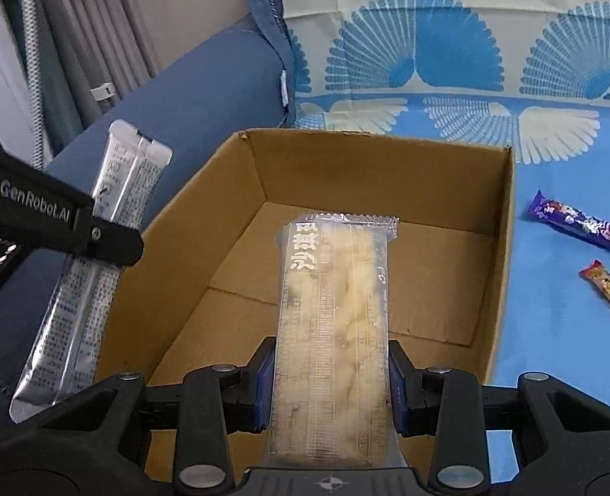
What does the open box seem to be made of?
It seems to be made of brown cardboard.
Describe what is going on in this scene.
A black gripper is holding a snack in a clear wrapper in front of an open box. Another gripper at the left holds a silver packet with printed text. Behind them are a blue patterned cloth with more wrapped snacks on it and a dark blue padded surface.
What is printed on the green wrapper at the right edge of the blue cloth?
The wrapper there is purple, not green.
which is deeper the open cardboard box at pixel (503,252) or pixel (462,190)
Pixel (462,190)
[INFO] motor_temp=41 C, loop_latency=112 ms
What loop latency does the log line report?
The log line reports a loop latency of 112 ms.
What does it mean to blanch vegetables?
Boil them briefly, then cool them in ice water.
